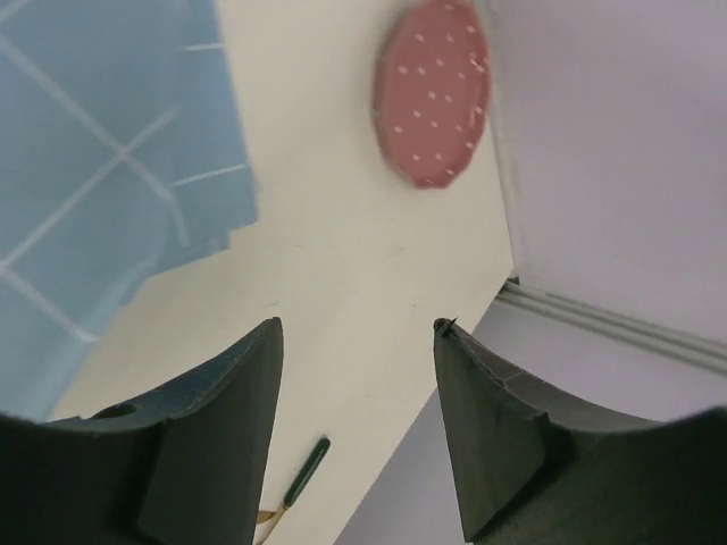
How far away does the spot at (242, 204) sit from the point where this was shot (mm)? Approximately 351 mm.
Find out if the spot at (623, 403) is farther than 890 mm from the camera
(yes/no) No.
Which one is less deep in the scene, the spot at (642, 354) or the spot at (46, 298)? The spot at (46, 298).
Using depth, how far is the spot at (46, 298) from the spot at (16, 311) (mm)? Approximately 16 mm.
